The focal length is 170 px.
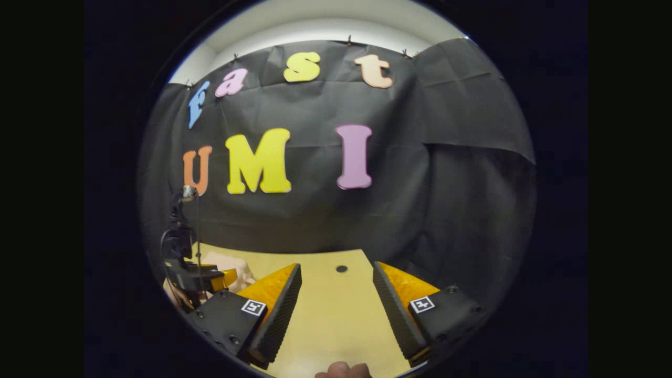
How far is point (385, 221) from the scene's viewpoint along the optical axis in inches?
34.37

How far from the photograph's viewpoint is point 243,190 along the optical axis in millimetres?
774

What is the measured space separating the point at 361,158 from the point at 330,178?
0.176 meters

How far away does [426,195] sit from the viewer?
87.5 centimetres

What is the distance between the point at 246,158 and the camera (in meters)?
0.720

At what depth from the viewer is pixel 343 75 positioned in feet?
2.031

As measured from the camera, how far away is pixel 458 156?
65.7 cm

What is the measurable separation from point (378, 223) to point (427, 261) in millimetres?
468

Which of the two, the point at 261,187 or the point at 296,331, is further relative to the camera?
the point at 261,187

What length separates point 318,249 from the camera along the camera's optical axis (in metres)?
0.894

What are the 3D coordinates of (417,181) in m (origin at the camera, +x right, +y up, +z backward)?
(0.459, 0.140, -0.830)

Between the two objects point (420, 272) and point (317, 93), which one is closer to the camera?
point (317, 93)

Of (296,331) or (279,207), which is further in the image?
(279,207)

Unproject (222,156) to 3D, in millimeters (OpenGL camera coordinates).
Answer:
(-559, 288, -734)

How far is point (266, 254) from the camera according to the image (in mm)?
877

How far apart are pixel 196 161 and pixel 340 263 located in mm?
997

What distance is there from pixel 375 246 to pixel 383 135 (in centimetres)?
66.0

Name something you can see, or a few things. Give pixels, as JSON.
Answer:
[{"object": "pink suitcase", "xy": [236, 268]}]
